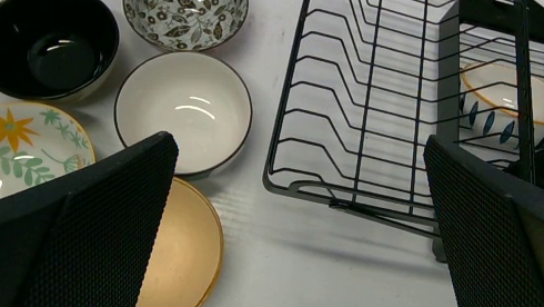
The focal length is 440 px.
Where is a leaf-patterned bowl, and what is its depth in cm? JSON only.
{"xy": [185, 1], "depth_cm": 47.5}
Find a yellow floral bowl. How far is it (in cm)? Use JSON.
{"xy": [20, 146], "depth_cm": 37.3}
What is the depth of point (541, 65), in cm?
53.9
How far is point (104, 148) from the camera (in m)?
0.406
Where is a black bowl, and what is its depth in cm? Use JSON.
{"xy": [44, 43], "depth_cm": 41.2}
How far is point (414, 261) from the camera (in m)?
0.418
